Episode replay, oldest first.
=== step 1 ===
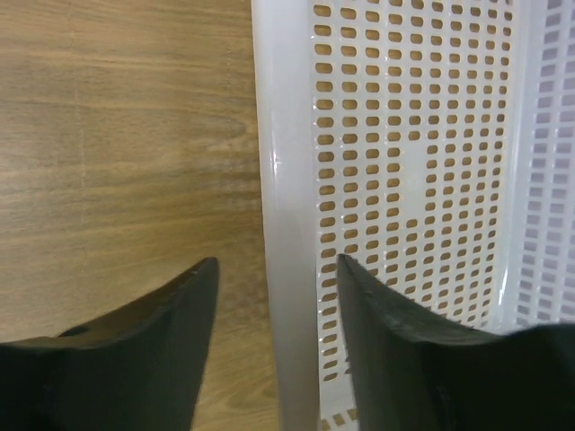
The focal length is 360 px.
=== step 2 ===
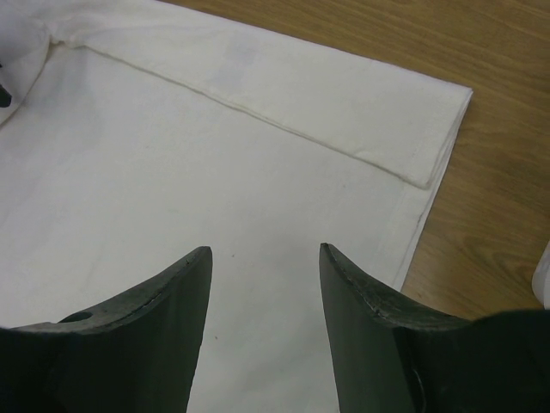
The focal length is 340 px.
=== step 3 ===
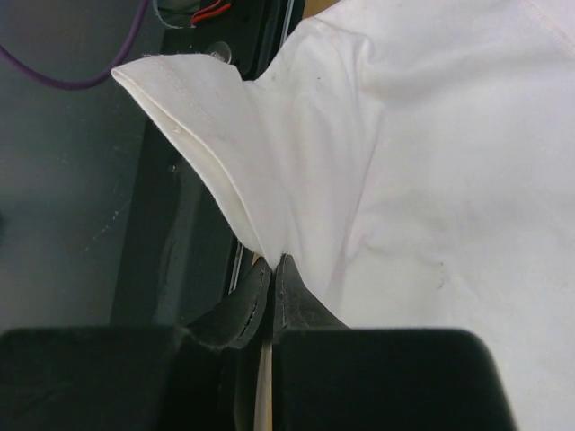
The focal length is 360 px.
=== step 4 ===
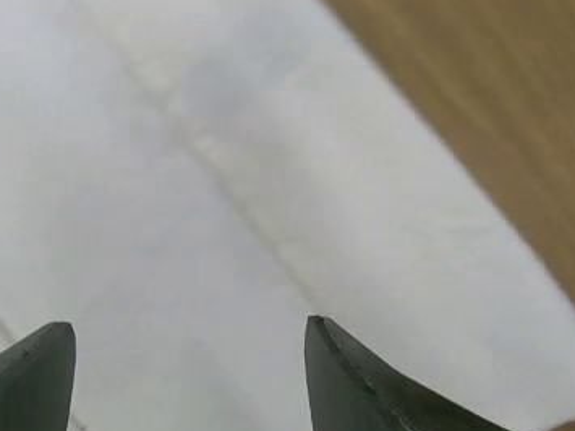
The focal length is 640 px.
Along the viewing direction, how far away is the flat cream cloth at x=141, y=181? 26.7 centimetres
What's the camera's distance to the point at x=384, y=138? 26.9 centimetres
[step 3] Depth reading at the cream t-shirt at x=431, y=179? 23.2 centimetres
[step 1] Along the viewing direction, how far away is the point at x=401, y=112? 22.1 centimetres
